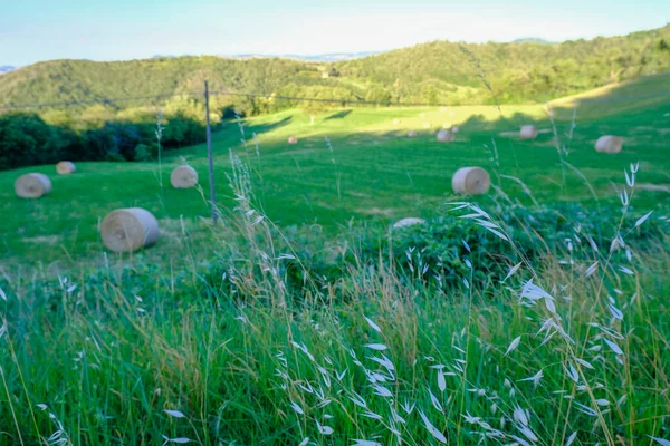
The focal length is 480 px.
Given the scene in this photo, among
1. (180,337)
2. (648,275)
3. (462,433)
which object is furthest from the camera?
(648,275)

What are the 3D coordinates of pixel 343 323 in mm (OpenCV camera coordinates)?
(34, 411, 1961)

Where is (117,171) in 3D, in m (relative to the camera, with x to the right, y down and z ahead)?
(-10.23, -2.45, 22.72)

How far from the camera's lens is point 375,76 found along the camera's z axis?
48.5 meters

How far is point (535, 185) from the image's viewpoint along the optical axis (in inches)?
652

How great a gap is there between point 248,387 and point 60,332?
106 centimetres

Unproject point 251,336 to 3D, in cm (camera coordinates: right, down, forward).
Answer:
(-31, 43, 182)

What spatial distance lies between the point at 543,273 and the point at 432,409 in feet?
5.80

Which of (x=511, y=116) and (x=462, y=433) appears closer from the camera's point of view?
(x=462, y=433)

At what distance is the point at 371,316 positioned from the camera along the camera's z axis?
194 cm

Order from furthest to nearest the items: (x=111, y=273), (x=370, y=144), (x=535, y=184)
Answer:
(x=370, y=144) → (x=535, y=184) → (x=111, y=273)

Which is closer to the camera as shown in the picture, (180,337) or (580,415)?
(580,415)

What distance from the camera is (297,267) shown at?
415 centimetres

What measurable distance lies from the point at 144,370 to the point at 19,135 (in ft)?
105

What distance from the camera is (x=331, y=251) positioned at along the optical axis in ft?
15.3

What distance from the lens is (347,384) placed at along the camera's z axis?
1470mm

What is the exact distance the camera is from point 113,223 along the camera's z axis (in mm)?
13258

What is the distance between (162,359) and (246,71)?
4800cm

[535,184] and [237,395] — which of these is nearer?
[237,395]

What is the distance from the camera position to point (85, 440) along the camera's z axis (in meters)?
1.39

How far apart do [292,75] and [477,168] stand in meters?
33.8

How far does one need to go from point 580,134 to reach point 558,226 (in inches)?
870

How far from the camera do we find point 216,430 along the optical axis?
142cm
